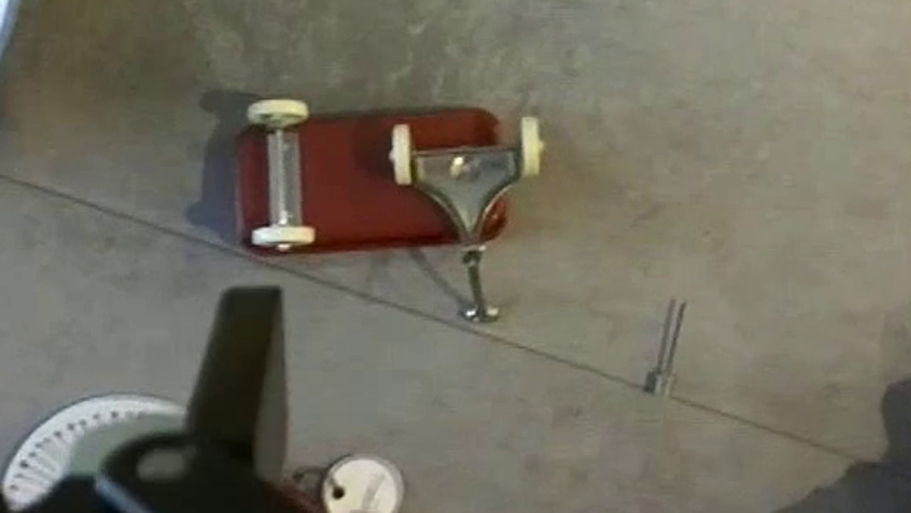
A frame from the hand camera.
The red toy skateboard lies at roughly 45.1 centimetres from the camera.
